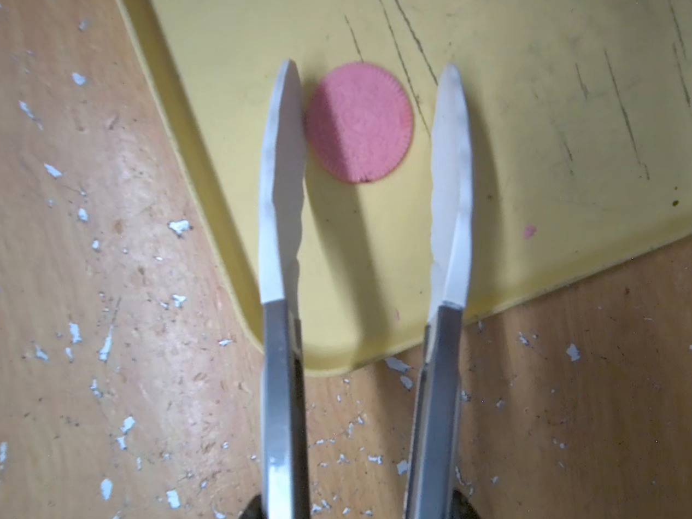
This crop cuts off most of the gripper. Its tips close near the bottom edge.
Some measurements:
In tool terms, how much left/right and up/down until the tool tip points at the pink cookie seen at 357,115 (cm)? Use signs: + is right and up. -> (0, 8)
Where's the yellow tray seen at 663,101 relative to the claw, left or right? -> right
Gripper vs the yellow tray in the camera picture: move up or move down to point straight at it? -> up
